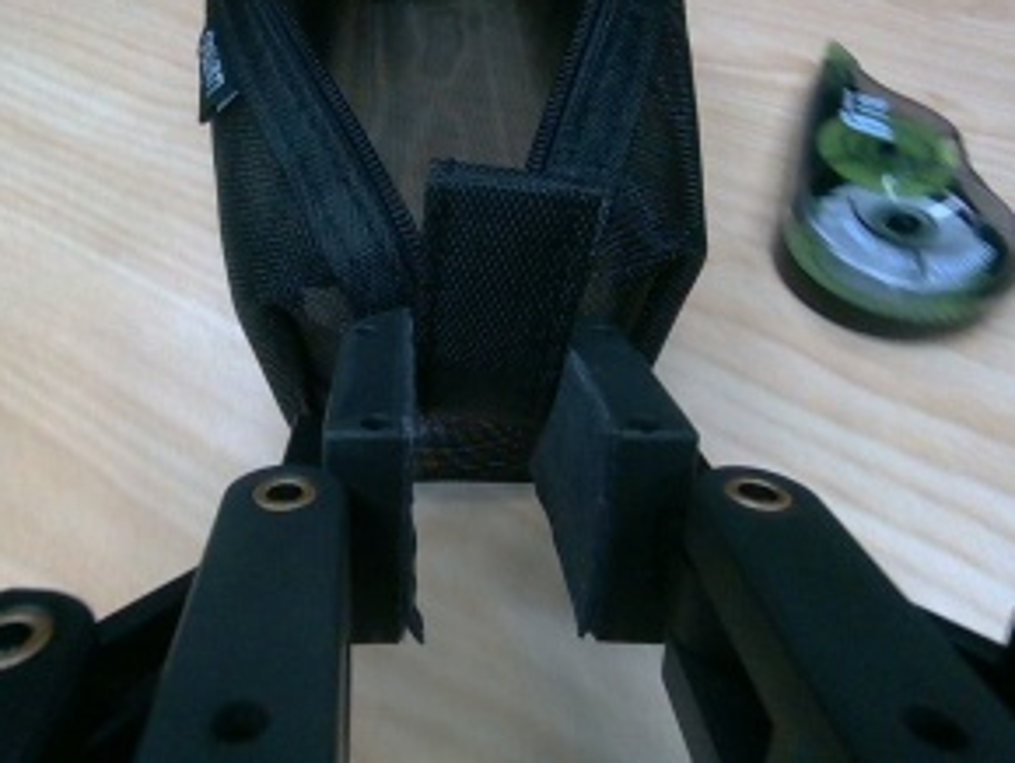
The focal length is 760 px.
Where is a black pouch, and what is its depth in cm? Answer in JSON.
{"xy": [491, 96], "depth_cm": 22.7}
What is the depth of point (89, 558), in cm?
14.4
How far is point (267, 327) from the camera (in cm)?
10.4
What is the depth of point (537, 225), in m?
0.08
